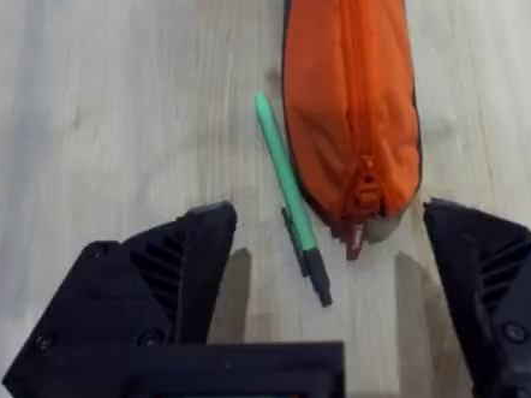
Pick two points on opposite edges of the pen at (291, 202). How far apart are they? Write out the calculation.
Actual size ≈ 14.6 cm
Edge pixels: (256, 93), (325, 306)
Size in pixels = √((325 − 256)² + (306 − 93)²) = 224 px
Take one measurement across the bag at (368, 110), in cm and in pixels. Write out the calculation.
Actual size ≈ 7.6 cm
Edge pixels: (285, 119), (414, 106)
Size in pixels = √((414 − 285)² + (119 − 106)²) = 130 px
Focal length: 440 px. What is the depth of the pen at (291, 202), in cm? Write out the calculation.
Distance from the camera = focal length × actual size / size in pixels = 440 × 14.6 / 224 = 28.7 cm
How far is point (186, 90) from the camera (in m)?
0.299
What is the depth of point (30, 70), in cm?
28.9
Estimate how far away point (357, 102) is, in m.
0.216
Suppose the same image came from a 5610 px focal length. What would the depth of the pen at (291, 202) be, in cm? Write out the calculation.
Distance from the camera = focal length × actual size / size in pixels = 5610 × 14.6 / 224 = 365.7 cm
